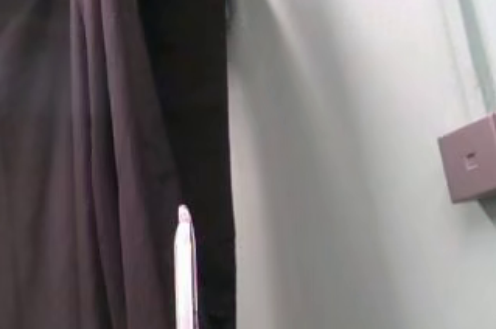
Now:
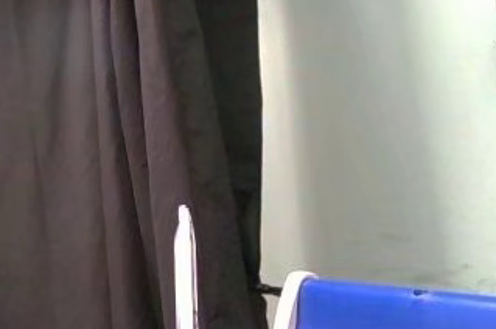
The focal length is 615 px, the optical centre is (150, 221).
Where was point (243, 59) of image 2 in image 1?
[216, 191]
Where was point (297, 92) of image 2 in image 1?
[268, 222]
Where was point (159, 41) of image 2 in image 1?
[137, 184]
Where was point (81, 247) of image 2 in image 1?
out of view
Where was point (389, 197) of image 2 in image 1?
out of view
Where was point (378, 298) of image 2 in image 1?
out of view
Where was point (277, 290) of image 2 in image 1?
out of view
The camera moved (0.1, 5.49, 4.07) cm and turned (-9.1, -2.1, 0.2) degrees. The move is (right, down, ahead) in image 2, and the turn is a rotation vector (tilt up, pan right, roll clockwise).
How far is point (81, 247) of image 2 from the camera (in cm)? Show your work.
Same point in image 1: out of view, so can't triangulate
Estimated depth ≈ 111.8 cm
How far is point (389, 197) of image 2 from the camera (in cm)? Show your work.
Same point in image 1: out of view, so can't triangulate
Estimated depth ≈ 96.6 cm
